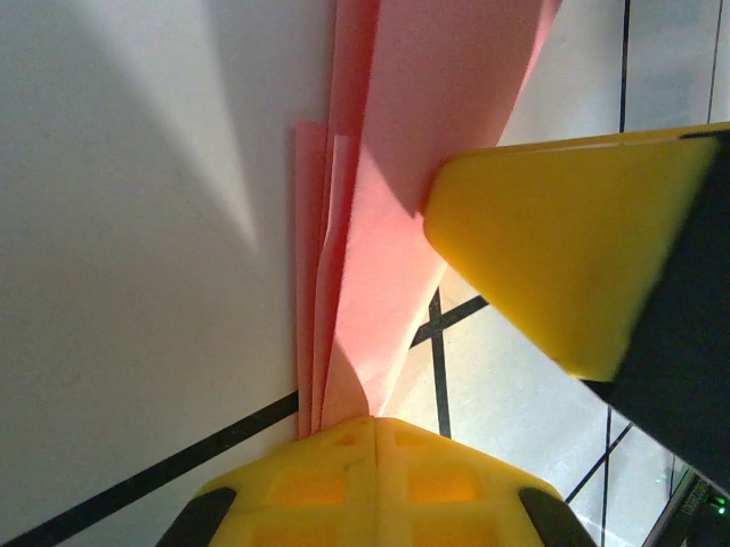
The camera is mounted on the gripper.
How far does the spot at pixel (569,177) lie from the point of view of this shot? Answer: 6.1cm
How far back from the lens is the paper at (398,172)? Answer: 8.0cm
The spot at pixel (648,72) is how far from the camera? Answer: 15.9cm
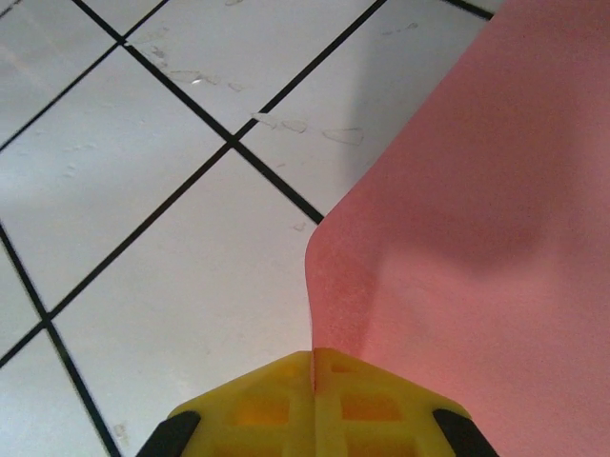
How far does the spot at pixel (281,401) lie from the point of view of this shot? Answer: 7.0cm
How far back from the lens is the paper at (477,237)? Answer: 11.3cm
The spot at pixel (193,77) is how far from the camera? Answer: 16.9cm
